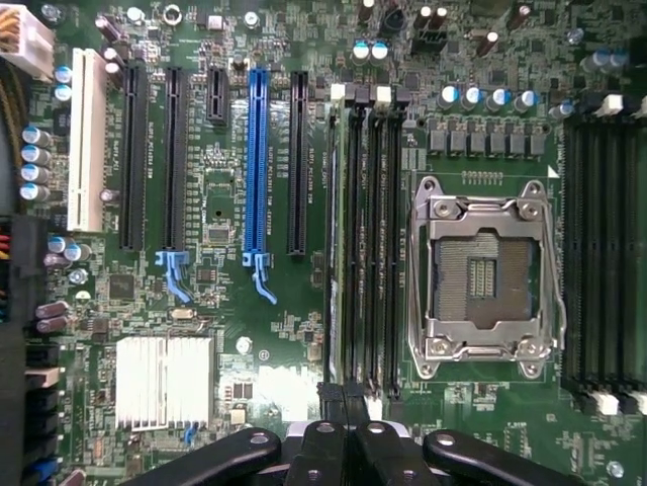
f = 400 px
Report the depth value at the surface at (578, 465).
208mm

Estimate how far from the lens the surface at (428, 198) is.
202mm

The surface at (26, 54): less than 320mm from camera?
yes

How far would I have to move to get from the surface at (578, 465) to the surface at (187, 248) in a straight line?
234mm

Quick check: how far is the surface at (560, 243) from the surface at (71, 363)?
260mm

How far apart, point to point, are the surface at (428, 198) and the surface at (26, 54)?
201mm

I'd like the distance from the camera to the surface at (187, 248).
201mm

